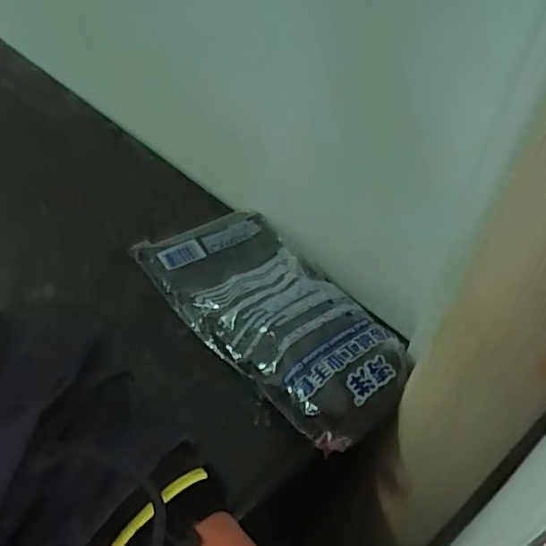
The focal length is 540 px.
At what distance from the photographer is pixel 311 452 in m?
0.530

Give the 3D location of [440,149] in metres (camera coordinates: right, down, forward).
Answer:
(0.224, -0.165, 0.723)

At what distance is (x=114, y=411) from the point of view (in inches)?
10.78

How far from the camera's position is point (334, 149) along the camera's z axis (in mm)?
666

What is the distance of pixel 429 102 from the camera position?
636mm

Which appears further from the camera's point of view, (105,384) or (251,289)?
(251,289)

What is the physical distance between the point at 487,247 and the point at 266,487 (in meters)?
0.319

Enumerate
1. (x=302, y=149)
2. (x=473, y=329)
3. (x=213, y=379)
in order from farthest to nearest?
(x=302, y=149), (x=213, y=379), (x=473, y=329)

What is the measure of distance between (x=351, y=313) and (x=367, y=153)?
0.772ft

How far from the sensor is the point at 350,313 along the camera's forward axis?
1.867ft

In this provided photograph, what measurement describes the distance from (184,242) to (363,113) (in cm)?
26.6

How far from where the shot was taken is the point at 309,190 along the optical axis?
2.439 ft

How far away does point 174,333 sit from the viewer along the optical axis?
1.945 ft

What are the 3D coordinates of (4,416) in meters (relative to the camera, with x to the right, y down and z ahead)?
(-0.120, 0.064, 0.242)

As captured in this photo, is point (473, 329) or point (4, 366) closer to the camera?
point (4, 366)

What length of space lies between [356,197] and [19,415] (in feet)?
1.967

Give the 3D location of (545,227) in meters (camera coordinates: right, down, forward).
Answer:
(0.158, -0.026, 0.314)

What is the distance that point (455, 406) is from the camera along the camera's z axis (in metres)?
0.439

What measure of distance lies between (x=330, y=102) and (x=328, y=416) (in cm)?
31.8

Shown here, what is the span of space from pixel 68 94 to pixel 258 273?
1.654 feet

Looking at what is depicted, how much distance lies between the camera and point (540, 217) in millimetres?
314

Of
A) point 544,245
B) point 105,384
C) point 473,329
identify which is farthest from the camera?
point 473,329

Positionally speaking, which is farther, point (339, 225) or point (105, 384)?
point (339, 225)
